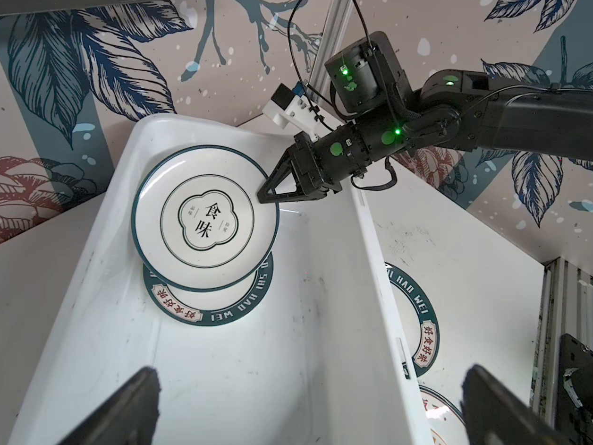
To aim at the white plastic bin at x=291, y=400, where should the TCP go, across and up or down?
The gripper is lined up with the white plastic bin once it moves 0.8 inches to the left and 11.9 inches down.
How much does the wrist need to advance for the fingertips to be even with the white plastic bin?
Along where the gripper points, the separation between its tips and the white plastic bin is 7.5 inches.
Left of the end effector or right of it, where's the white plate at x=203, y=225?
Aligning the TCP with the white plate at x=203, y=225 requires a shift to the left.
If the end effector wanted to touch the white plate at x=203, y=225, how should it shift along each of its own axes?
The hand-frame displacement from the fingertips to the white plate at x=203, y=225 is 5.4 inches to the left, 5.3 inches down and 12.2 inches forward.
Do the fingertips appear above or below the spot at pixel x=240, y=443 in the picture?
In the picture, the fingertips are above the spot at pixel x=240, y=443.
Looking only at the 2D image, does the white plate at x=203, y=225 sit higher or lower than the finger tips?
In the 2D image, the white plate at x=203, y=225 appears higher than the finger tips.
